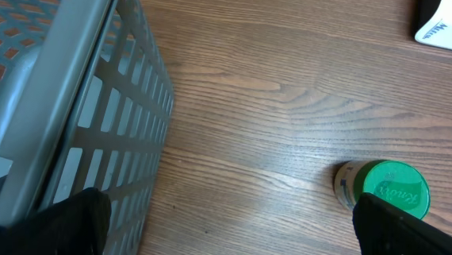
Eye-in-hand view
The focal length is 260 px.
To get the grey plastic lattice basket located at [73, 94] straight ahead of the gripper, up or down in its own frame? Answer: up
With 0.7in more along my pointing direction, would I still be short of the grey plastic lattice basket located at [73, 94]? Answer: no
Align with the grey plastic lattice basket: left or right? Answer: left
